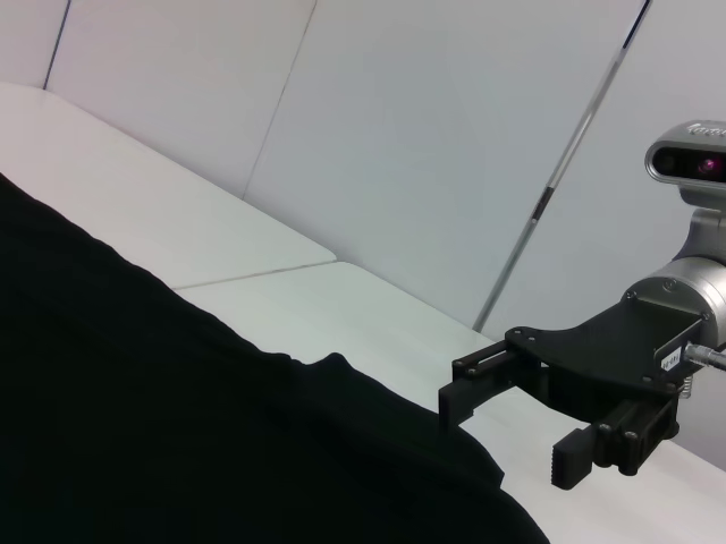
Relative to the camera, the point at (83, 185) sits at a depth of 75cm.
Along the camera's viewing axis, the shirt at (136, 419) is 40cm out.
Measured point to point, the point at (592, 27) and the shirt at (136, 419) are 65cm apart.
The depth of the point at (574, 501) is 55cm.
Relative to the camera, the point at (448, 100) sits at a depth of 86cm.
